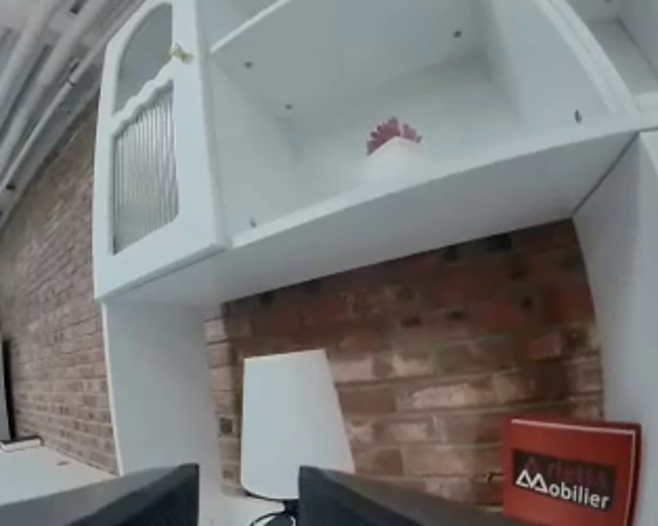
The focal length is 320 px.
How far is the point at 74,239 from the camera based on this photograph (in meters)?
1.149

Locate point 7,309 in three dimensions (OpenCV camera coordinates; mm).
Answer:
(-2373, 265, 1591)

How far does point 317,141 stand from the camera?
0.613m

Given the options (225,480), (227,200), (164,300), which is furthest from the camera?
(225,480)

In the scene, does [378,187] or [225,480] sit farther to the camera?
[225,480]

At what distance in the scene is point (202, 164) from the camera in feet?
1.192

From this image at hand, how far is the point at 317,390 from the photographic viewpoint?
1.228 feet

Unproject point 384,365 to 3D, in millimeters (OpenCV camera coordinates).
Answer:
(104, 181, 562)

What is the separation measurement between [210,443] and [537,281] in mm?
686

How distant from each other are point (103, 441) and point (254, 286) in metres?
0.993

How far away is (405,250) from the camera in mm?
494

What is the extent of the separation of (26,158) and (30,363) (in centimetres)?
135.5

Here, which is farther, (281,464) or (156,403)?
(156,403)

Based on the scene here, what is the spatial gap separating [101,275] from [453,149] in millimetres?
610

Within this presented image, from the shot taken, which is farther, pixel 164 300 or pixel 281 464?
pixel 164 300

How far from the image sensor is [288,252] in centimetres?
40.4

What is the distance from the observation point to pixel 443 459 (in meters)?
0.490

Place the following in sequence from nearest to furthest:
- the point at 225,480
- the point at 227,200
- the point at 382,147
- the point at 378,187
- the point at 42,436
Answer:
the point at 378,187
the point at 382,147
the point at 227,200
the point at 225,480
the point at 42,436

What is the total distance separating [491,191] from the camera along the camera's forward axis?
32.0cm

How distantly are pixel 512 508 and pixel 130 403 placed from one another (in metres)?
0.608

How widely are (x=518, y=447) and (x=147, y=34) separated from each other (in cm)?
92.9

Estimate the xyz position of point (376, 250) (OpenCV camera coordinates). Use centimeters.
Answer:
(6.8, -1.8, 46.8)

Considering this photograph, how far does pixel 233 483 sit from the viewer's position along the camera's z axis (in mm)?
631
